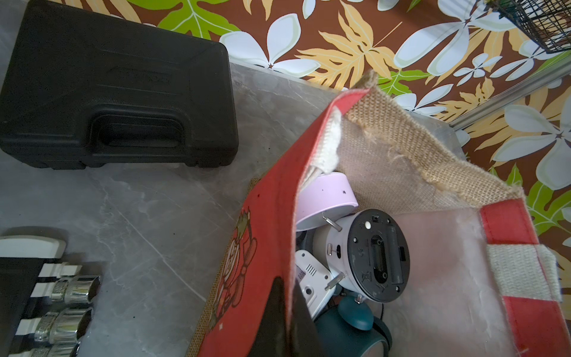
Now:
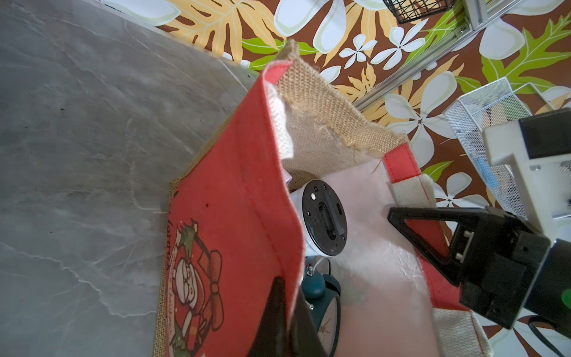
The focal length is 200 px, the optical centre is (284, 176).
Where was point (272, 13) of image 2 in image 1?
[394, 53]
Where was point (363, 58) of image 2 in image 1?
[481, 74]
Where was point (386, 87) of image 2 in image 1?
[508, 98]
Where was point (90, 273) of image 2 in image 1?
hidden
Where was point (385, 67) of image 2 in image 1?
[509, 78]
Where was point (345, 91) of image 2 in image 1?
[453, 105]
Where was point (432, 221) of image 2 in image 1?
moved
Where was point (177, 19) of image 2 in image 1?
[316, 70]
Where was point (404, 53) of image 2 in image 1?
[537, 62]
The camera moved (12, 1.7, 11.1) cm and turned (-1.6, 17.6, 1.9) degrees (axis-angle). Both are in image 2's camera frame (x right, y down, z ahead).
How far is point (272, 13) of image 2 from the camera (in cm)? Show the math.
Match in image 1: (394, 53)
Lens distortion: small, but non-square pixels can throw off triangulation
Depth ≈ 40.1 cm
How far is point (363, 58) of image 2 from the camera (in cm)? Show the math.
Match in image 1: (481, 74)
Lens distortion: small, but non-square pixels can throw off triangulation
Depth ≈ 56.7 cm
